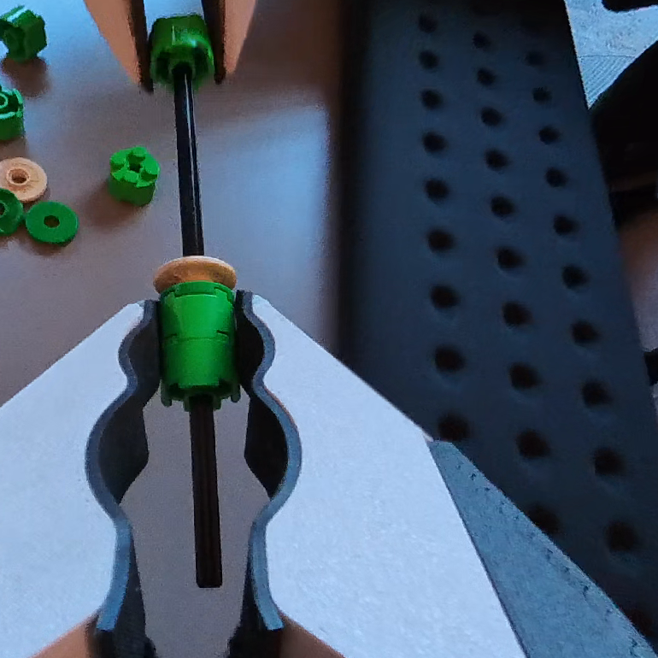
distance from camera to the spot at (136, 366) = 11 cm.
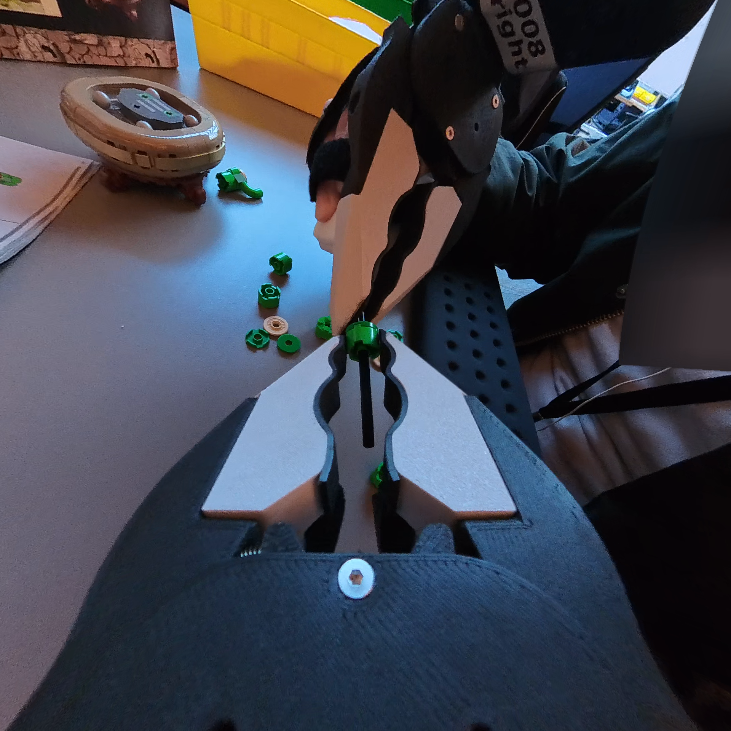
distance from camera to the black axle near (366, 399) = 14 cm.
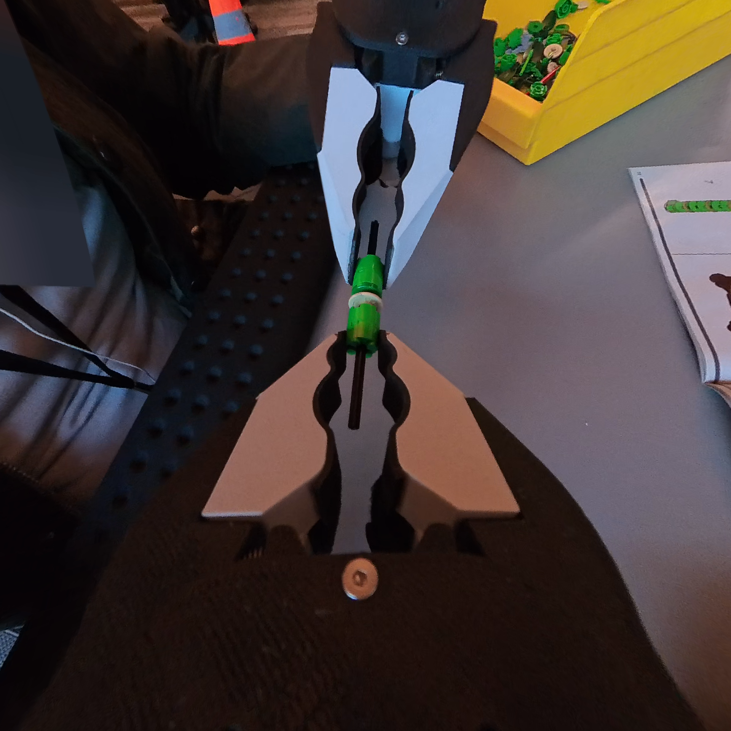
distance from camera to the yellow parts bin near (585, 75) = 22 cm.
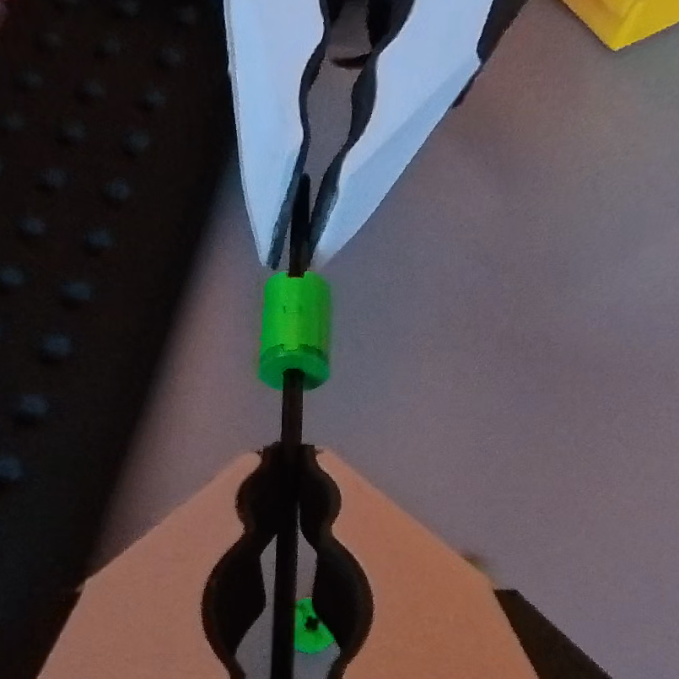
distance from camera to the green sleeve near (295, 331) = 15 cm.
